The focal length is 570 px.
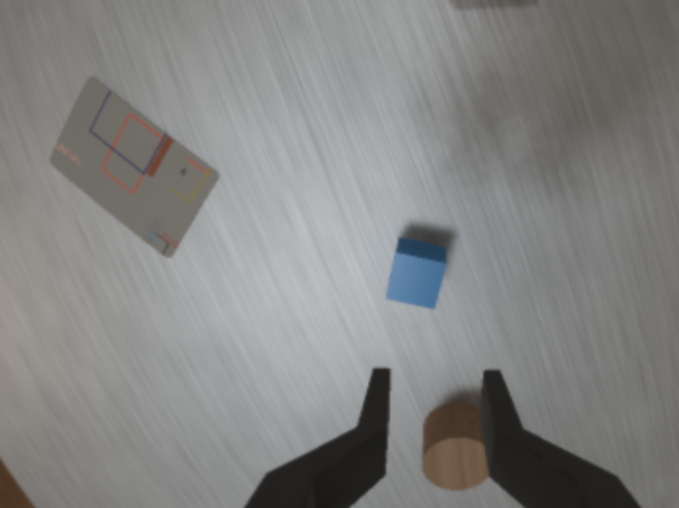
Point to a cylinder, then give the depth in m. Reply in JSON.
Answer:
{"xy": [454, 446], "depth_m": 0.259}

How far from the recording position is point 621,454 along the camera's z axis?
0.284 metres

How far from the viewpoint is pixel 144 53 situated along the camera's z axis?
251 millimetres

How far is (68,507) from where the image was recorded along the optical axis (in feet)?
1.205

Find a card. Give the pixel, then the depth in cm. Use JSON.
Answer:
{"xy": [132, 167], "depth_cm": 27.0}

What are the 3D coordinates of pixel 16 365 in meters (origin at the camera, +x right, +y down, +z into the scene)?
(-0.209, 0.076, 0.329)

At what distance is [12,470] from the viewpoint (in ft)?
1.204

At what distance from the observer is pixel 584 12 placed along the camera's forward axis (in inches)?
8.44

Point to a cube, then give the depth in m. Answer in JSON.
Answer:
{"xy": [416, 274], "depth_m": 0.242}

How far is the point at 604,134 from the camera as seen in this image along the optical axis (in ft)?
0.756

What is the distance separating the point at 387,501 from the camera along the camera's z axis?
315 mm

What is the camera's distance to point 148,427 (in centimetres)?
32.4

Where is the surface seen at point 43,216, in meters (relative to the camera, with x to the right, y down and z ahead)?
(-0.164, -0.017, 0.289)
